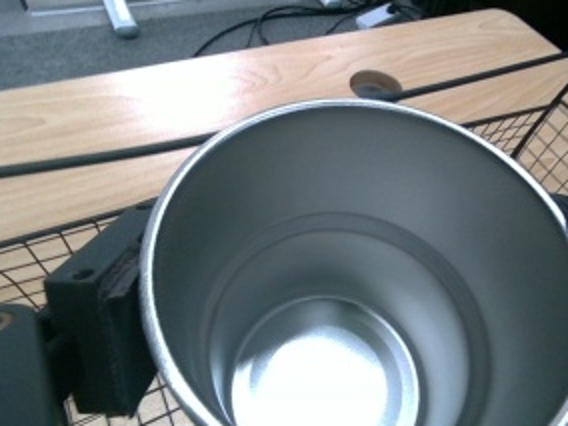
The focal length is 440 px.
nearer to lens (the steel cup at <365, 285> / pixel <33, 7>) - The steel cup at <365, 285>
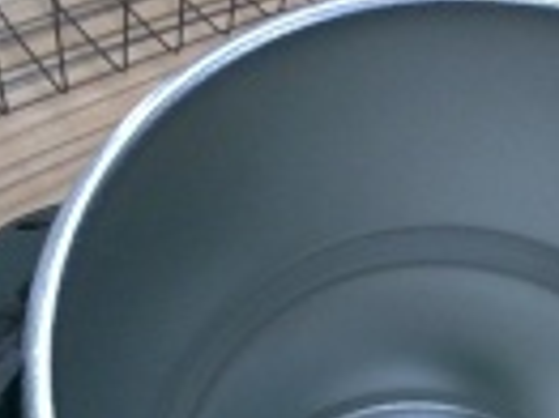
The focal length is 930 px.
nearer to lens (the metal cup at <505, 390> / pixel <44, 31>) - The metal cup at <505, 390>
